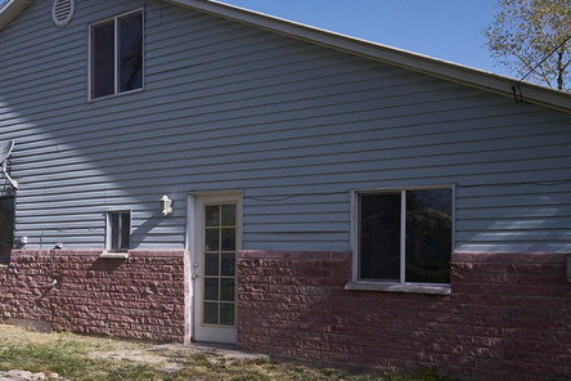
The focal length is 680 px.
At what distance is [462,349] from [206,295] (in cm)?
377

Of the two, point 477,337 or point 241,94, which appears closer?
point 477,337

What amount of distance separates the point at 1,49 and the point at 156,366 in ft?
24.9

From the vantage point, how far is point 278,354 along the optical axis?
28.8 feet

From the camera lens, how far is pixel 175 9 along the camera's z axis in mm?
10247

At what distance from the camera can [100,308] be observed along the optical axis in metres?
10.5

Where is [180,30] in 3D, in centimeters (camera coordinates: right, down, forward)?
(-157, -235, 1012)

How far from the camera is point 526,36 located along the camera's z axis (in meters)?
27.9

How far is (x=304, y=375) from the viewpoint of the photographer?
758 cm

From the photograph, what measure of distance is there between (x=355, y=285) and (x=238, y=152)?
2.49 m

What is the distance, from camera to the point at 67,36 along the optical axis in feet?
38.0

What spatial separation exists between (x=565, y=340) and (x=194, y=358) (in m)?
4.23

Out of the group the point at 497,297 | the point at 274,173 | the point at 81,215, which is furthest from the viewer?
the point at 81,215

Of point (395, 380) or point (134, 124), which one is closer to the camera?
point (395, 380)

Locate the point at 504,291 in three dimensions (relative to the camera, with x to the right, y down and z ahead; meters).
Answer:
(2.24, 1.06, 7.27)

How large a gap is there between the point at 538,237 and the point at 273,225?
127 inches

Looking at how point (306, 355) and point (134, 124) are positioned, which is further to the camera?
point (134, 124)

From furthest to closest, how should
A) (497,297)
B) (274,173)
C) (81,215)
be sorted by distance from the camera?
(81,215) → (274,173) → (497,297)

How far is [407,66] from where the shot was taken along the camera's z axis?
7979 mm

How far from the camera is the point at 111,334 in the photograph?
10288 mm

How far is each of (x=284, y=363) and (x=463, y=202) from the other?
9.47 feet

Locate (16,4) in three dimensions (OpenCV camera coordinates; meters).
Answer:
(-4.89, -3.36, 12.13)

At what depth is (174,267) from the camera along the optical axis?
9.78 metres
